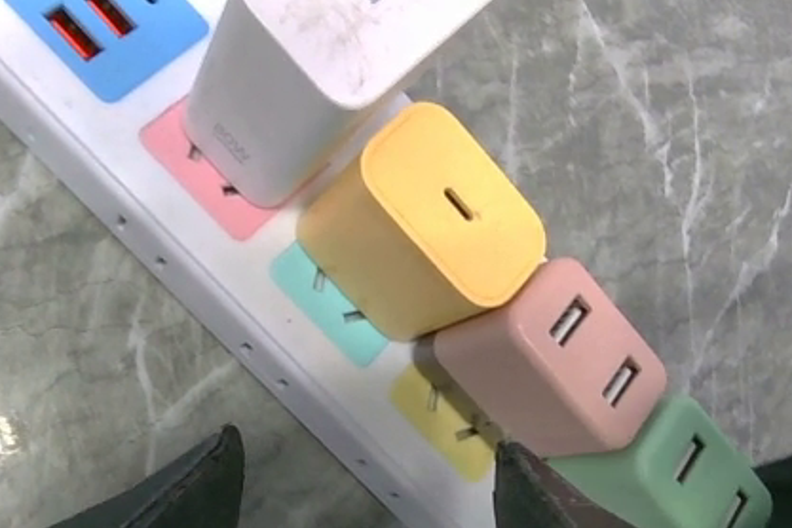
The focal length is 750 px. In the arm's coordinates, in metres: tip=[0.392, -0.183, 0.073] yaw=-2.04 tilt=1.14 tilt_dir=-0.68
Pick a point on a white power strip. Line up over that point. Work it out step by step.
White power strip: pixel (40, 86)
Going straight down, the gripper lands at: (283, 472)
Error right in the picture ≈ -0.069 m
Error up in the picture ≈ 0.078 m
Picture right, in the arm's axes = (cos(yaw), sin(yaw)) = (cos(-2.04), sin(-2.04)) = (-0.452, -0.892)
Picture up, in the arm's axes = (-sin(yaw), cos(yaw)) = (0.892, -0.452)
Move = error right × picture right + error up × picture up = -0.069 × (-0.452, -0.892) + 0.078 × (0.892, -0.452) = (0.101, 0.026) m
New position = tip + move = (0.392, -0.183) + (0.101, 0.026) = (0.493, -0.157) m
Distance to move = √(0.101² + 0.026²) = 0.104 m
Lined up before the move (within 0.02 m)? 0.104 ≥ 0.02, so no
